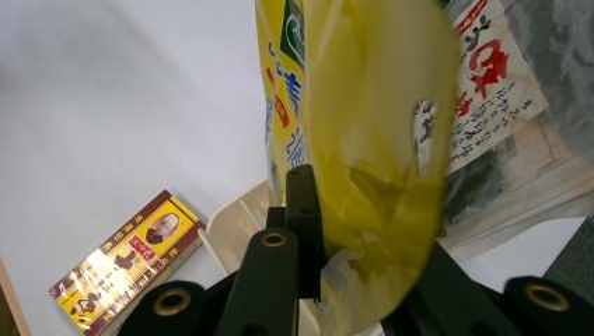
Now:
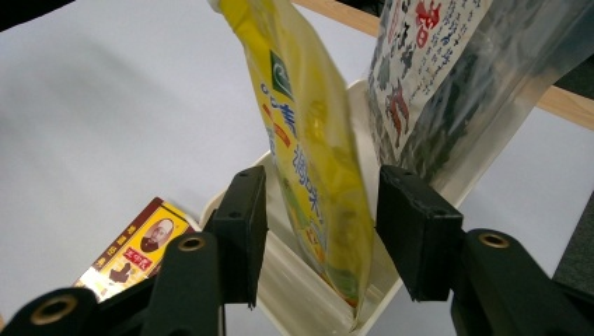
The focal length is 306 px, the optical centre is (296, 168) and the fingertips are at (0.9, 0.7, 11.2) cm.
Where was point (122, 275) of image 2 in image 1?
[127, 261]
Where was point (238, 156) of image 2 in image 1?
[247, 157]
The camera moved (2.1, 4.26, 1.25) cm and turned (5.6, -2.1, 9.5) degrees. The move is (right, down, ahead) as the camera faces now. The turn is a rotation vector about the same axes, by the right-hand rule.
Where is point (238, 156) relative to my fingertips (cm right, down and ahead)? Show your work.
Match in image 1: (247, 157)
Lens distortion: small
Corrected for the turn = (247, 157) rotated by (-5.6, 2.1, -9.5) degrees = (260, 194)
Shift in y = 194 - 156 = 38 px
Pixels from centre = 194 - 168 = 26 px
Depth = (focal length · move down - pixels from centre · move ahead) / shift = (306 · 4.26 - 26 · 1.25) / 38 = (1303.56 - 32.5) / 38 = 1271.06 / 38 = 33.4 cm
Right of the camera = (x - centre x) · depth / focal length = (238 - 296) · 33.4 / 306 = -6.3 cm
Down from the camera = (y - centre y) · depth / focal length = (156 - 168) · 33.4 / 306 = -1.3 cm
From the fingertips = (right, down, depth) - fingertips = (-6.3, -1.3, 33.4) - (0.9, 0.7, 11.2) = (-7.2, -2.0, 22.2) cm
Between the fingers? no
